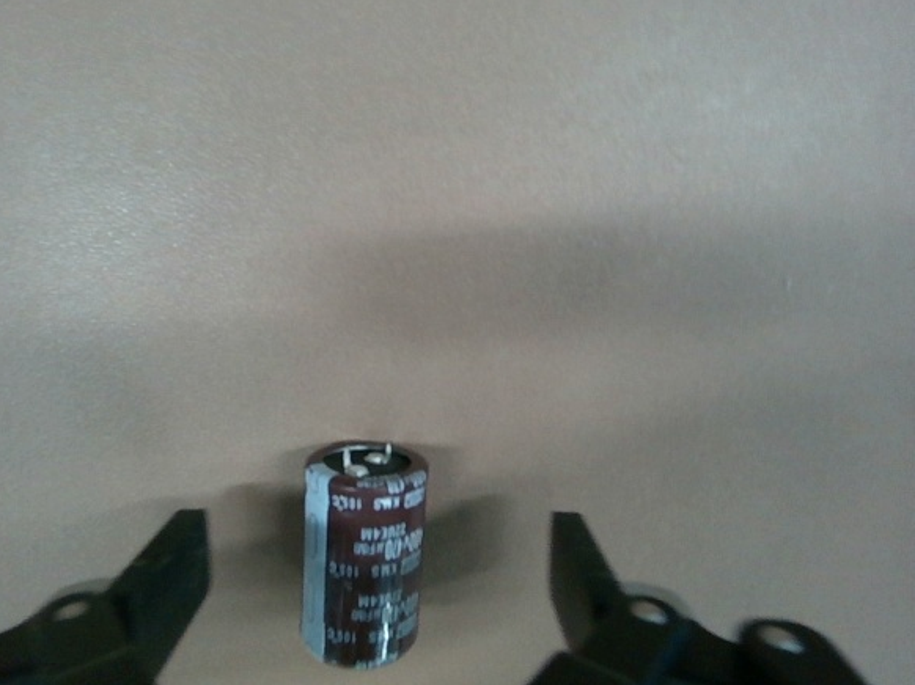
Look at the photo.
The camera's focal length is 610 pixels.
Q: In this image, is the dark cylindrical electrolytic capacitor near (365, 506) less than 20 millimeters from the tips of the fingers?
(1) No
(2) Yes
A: 1
